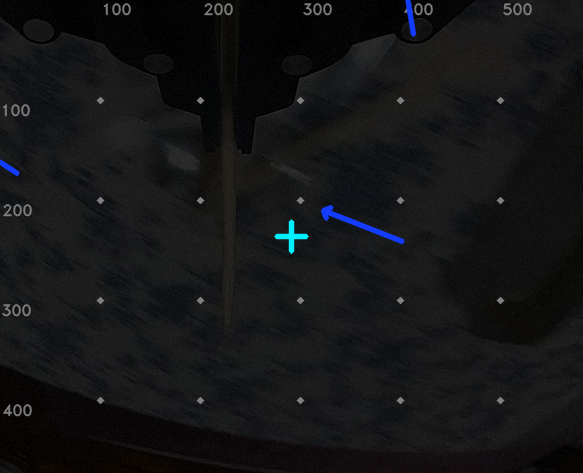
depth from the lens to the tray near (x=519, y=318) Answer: 319 millimeters
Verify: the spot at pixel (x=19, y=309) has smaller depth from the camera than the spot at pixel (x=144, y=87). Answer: No
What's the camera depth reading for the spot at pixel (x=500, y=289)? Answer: 324 millimeters
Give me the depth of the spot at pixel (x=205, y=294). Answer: 326 millimeters
